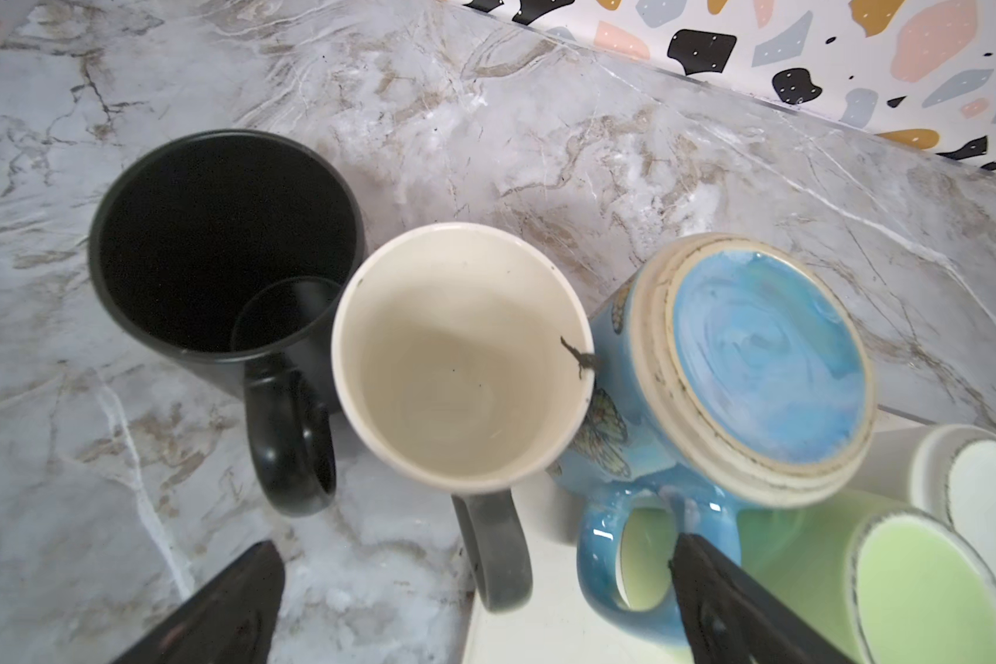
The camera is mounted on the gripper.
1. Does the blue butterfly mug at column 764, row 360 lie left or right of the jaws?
right
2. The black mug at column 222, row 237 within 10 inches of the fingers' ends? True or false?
true
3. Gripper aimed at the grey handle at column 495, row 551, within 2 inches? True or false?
true
